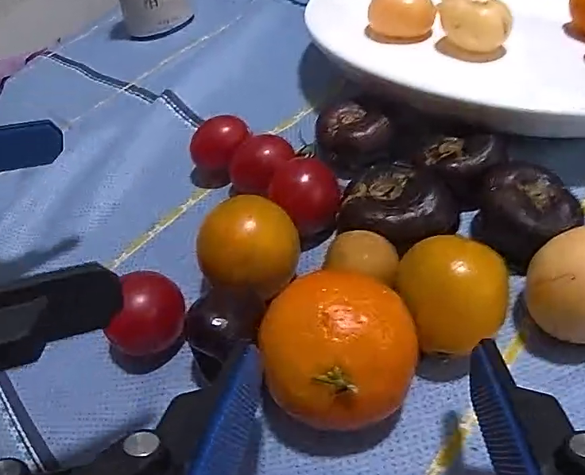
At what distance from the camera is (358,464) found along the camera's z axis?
13.2 centimetres

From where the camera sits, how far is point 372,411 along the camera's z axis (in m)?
0.12

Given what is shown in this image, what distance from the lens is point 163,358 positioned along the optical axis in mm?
172

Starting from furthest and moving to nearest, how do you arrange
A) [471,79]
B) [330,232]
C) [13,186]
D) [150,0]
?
[150,0] → [13,186] → [471,79] → [330,232]

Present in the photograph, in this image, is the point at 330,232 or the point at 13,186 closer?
the point at 330,232

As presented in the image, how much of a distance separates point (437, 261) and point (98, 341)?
13.2 cm

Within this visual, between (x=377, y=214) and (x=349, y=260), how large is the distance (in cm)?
2.7

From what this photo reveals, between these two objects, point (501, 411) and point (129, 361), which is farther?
point (129, 361)

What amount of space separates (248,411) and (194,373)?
0.06 metres

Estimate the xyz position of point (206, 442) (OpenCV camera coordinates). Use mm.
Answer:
(-17, 37, 84)

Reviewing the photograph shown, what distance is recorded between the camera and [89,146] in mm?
284

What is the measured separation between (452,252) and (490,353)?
0.145ft

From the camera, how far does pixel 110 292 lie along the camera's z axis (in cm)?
11.3

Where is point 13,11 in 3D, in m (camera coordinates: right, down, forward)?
(-0.784, -0.595, 1.076)

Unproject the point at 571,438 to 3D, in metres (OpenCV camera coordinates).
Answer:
(0.047, 0.035, 0.069)

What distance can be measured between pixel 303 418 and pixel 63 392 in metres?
0.10

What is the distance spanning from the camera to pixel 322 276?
135 mm

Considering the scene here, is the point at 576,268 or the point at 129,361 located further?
the point at 129,361

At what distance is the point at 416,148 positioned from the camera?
0.21 metres

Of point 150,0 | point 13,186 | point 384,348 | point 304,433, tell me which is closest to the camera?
point 384,348

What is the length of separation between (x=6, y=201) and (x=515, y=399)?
28.7 centimetres

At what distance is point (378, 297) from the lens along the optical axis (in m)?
0.13

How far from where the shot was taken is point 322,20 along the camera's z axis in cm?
28.1
